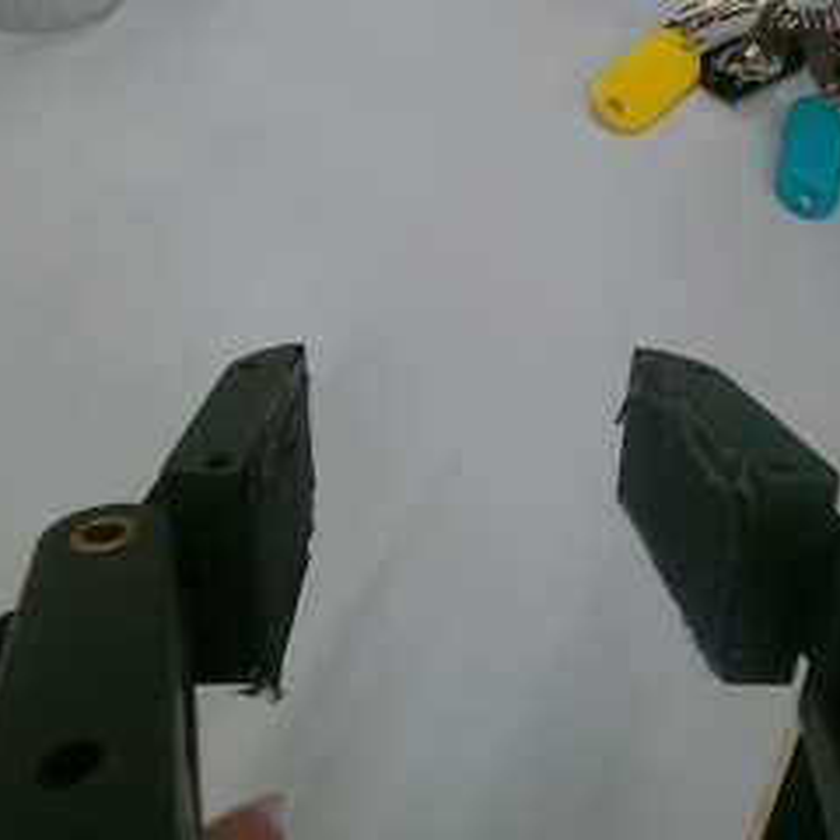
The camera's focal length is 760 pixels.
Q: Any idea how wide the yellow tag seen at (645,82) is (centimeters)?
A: 2 cm
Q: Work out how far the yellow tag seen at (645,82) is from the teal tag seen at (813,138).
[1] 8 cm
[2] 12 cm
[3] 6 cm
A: [3]
